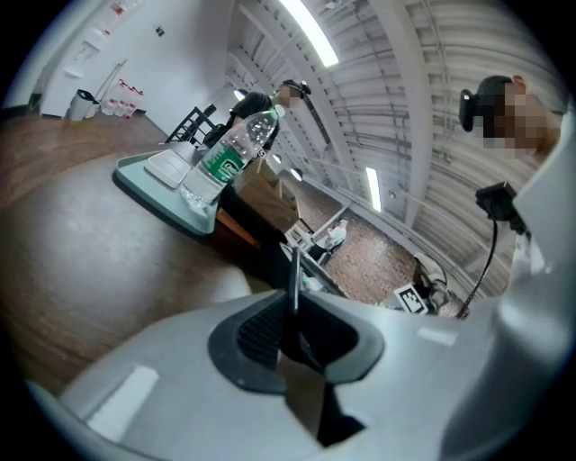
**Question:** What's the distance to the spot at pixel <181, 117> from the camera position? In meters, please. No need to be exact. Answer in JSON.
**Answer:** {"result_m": 2.71}

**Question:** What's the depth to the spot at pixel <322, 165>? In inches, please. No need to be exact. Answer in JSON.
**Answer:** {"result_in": 178}

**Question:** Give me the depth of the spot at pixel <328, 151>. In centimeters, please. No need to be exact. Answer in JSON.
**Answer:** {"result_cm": 345}

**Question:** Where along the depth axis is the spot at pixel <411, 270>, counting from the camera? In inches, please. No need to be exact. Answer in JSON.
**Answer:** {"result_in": 93}

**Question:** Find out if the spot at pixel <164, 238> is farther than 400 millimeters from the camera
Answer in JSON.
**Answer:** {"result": false}

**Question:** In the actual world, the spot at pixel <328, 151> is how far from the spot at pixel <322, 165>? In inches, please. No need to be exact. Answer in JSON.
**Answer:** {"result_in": 42}

